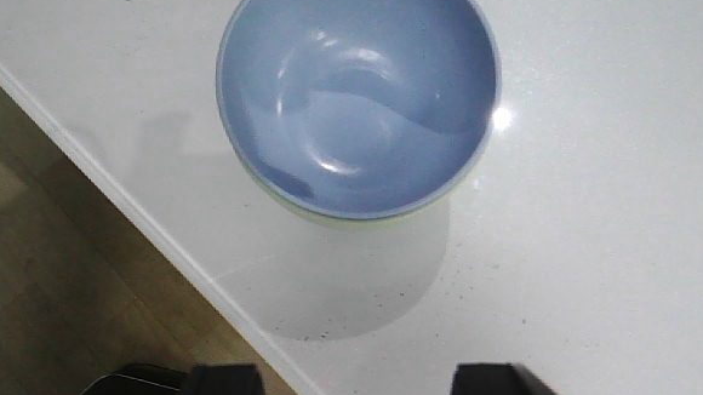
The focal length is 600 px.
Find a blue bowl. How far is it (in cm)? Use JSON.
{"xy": [356, 75], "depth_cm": 33.9}
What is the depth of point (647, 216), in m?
0.34
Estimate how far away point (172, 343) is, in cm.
121.1
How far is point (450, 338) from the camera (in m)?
0.32
